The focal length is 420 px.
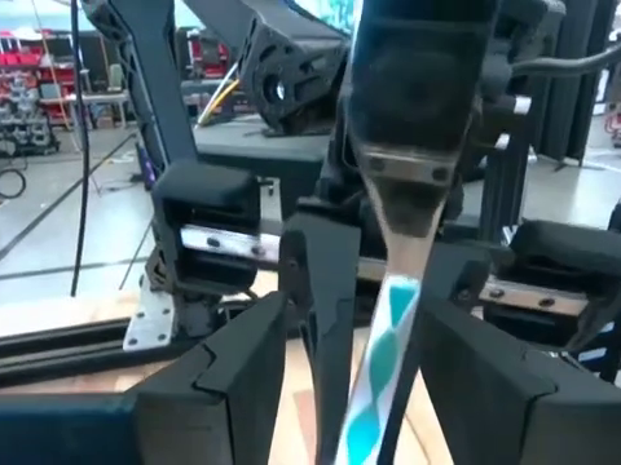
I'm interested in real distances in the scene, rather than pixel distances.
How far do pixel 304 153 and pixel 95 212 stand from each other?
317.9 centimetres

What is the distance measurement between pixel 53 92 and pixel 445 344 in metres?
5.455

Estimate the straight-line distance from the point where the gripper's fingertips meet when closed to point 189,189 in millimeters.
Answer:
87

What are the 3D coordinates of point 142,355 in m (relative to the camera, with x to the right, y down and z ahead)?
(-0.180, 0.133, 0.447)

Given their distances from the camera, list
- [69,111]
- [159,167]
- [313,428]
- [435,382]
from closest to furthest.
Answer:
[435,382], [313,428], [159,167], [69,111]

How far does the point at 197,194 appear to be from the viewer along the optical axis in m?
0.163

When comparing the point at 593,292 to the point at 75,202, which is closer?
the point at 593,292

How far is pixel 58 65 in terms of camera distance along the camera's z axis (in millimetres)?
4444

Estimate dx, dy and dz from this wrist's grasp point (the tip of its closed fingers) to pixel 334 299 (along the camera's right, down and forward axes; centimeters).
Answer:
(-0.3, 0.2, 3.2)

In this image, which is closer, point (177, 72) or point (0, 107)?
point (177, 72)

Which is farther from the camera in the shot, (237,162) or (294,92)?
(237,162)

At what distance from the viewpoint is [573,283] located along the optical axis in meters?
0.168

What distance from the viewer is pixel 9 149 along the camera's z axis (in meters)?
4.471

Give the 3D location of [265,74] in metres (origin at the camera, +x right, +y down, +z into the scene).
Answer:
(-0.028, -0.098, 0.261)

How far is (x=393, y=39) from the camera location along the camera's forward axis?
9.6cm

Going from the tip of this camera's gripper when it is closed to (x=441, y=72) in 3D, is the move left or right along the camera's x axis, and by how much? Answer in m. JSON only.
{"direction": "right", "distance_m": 0.020}

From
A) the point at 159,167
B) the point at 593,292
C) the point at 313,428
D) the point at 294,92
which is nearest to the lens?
the point at 593,292

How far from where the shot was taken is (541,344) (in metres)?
0.186

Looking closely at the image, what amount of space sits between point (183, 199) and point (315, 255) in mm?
58

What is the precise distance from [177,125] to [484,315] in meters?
0.329

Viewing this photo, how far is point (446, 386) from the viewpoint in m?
0.085

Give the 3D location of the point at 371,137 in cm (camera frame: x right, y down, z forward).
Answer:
(1.5, -2.4, 10.5)

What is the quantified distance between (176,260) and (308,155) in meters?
0.593

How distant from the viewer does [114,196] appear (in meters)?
3.763

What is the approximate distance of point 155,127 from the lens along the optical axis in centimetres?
39.2

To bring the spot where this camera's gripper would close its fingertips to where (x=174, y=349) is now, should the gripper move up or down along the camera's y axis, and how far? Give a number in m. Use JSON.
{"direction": "down", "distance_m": 0.107}
